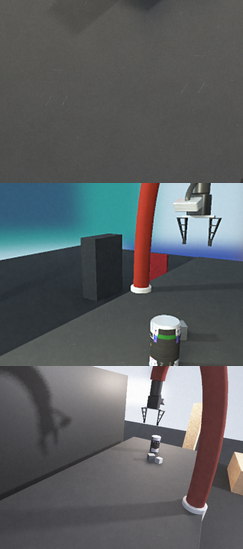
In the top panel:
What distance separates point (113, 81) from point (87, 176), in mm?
155 millimeters
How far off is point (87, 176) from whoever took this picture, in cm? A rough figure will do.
43 centimeters
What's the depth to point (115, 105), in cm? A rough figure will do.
39 centimeters
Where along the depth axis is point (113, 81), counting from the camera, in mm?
376 millimeters
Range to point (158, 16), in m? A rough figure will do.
0.34 meters
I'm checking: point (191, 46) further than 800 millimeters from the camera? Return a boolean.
false
